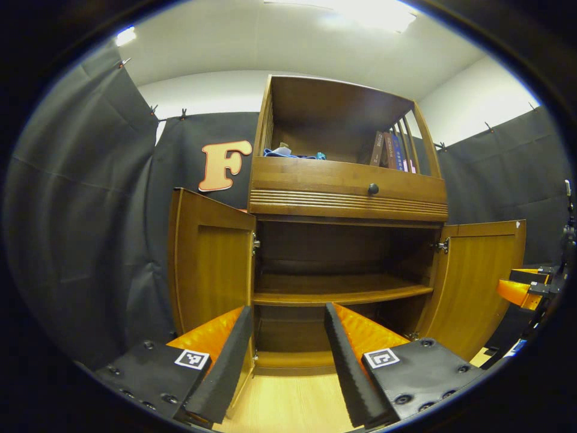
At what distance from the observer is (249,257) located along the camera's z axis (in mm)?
401

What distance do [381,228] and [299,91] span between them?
29.74 inches

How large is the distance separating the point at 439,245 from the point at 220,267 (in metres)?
0.57

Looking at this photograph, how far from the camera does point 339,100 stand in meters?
0.66

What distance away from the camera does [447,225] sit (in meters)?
0.41

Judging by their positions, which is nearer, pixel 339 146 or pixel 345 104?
pixel 345 104

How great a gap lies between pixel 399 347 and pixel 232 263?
275 mm

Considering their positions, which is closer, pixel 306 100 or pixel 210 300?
pixel 210 300

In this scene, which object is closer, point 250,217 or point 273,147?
point 250,217

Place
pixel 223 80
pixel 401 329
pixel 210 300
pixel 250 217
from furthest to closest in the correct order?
pixel 223 80, pixel 401 329, pixel 250 217, pixel 210 300

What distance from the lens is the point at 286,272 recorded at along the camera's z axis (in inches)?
29.99

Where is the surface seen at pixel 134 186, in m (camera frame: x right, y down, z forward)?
(-0.782, -0.181, 0.740)

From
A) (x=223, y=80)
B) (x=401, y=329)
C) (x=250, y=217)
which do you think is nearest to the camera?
(x=250, y=217)

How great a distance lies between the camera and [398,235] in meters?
0.71

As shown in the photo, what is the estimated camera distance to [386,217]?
42.6cm

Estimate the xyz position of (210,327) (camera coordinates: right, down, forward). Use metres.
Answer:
(-0.052, 0.085, 0.102)

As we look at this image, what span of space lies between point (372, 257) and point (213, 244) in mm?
743

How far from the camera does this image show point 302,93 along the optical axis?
647 mm

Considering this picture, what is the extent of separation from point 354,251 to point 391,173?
0.45m

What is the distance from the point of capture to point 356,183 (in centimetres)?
43.6

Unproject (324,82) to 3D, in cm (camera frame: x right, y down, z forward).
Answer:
(14.1, -59.8, 56.9)

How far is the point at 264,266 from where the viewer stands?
0.78m

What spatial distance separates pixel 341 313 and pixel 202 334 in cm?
10.0
